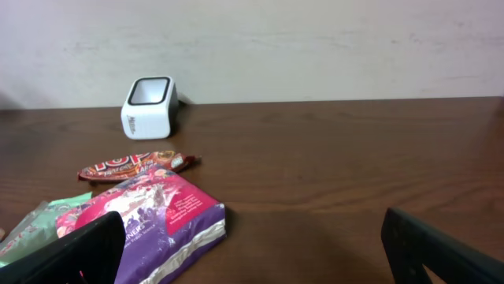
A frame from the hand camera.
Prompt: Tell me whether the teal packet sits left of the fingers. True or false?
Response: True

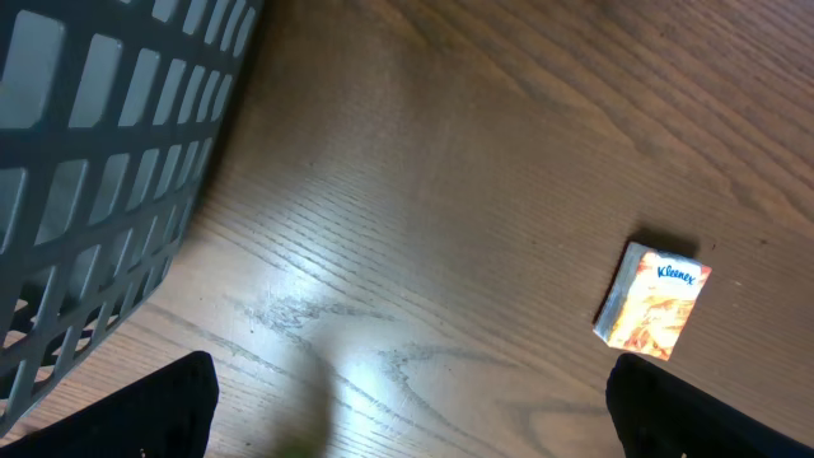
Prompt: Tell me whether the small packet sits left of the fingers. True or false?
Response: False

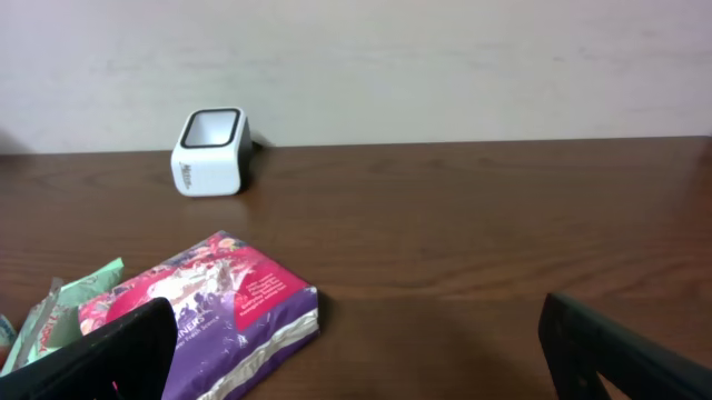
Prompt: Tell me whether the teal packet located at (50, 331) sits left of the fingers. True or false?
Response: True

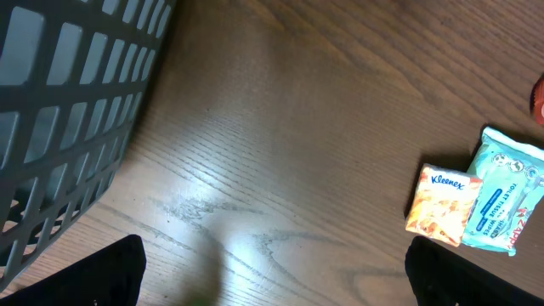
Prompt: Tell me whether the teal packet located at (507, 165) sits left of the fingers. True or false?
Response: False

